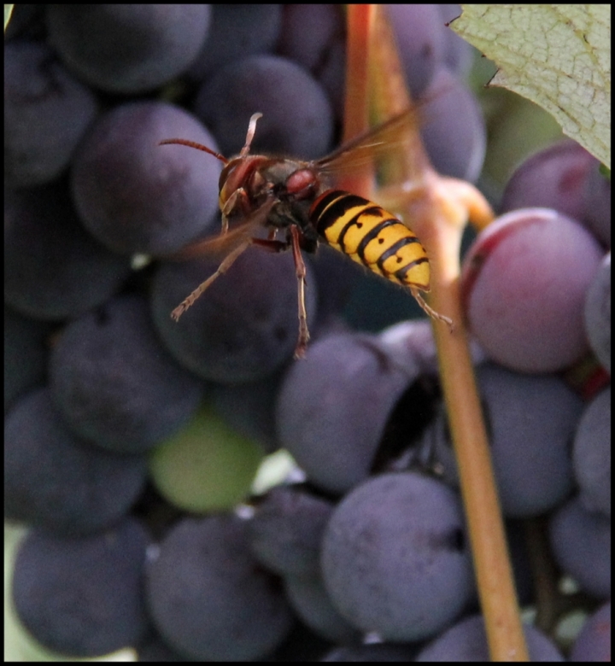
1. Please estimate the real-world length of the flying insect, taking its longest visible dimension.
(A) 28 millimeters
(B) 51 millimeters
A
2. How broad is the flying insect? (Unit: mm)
20 millimeters
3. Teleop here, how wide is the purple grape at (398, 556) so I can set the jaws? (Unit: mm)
16 millimeters
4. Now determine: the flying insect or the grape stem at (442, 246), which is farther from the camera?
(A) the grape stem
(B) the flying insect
A
